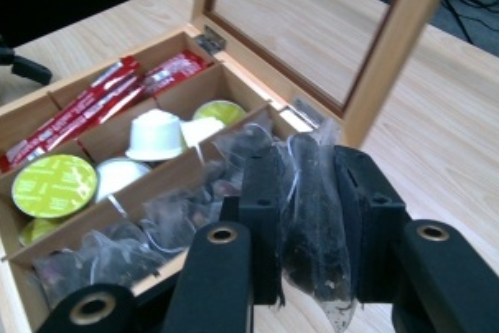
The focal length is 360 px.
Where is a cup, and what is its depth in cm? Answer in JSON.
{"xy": [155, 134], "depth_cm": 28.1}
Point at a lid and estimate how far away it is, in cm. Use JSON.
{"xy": [335, 38], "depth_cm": 26.3}
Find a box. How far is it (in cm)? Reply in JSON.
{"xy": [275, 86], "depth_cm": 29.7}
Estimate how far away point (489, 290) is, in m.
0.053
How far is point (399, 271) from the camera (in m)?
0.073
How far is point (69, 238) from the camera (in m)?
0.238
